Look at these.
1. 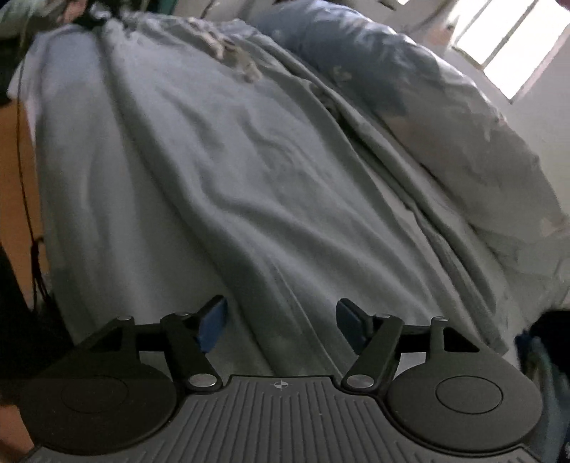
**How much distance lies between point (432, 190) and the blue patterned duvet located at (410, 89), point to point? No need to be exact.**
It's about 28 cm.

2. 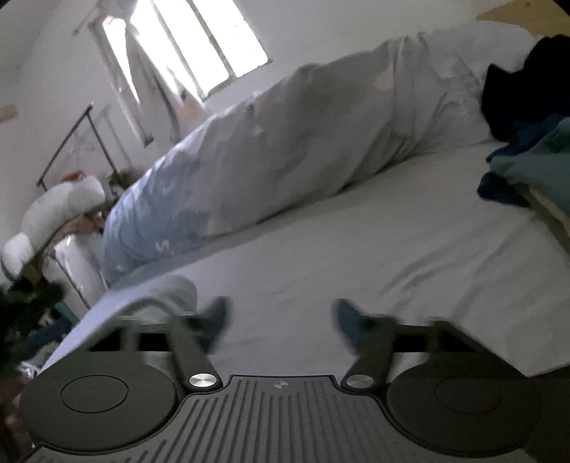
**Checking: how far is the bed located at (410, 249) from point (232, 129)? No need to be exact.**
Just about 51 cm.

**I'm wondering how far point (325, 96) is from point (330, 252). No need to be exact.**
They're about 39 cm apart.

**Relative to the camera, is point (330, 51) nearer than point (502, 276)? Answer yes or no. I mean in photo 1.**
No

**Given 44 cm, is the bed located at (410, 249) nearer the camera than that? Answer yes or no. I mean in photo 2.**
Yes

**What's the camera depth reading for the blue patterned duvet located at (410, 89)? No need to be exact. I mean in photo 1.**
I'd estimate 56 cm.

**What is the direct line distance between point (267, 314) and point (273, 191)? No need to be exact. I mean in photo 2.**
My estimate is 33 cm.

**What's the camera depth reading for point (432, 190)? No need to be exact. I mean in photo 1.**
About 53 cm.

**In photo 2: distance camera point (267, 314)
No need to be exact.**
The camera is 32 cm from point (267, 314).

